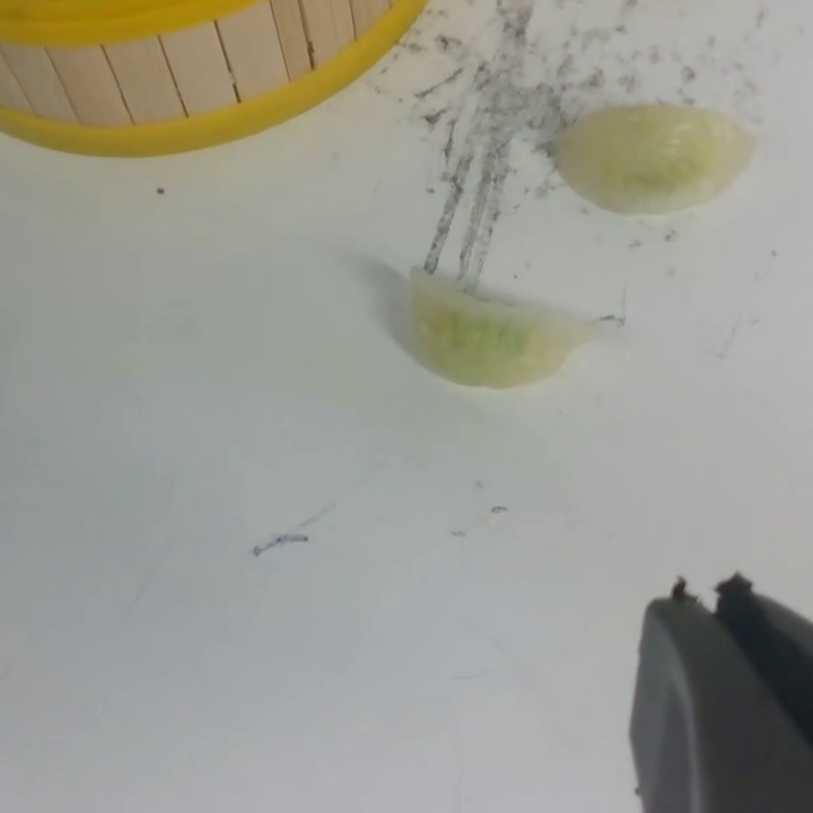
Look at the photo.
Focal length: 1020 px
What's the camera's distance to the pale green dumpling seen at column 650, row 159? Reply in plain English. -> Roughly 315 mm.
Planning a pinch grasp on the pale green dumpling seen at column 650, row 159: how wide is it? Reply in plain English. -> About 33 mm, judging by the image.
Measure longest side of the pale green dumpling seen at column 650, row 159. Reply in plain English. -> Best guess, 59 mm.
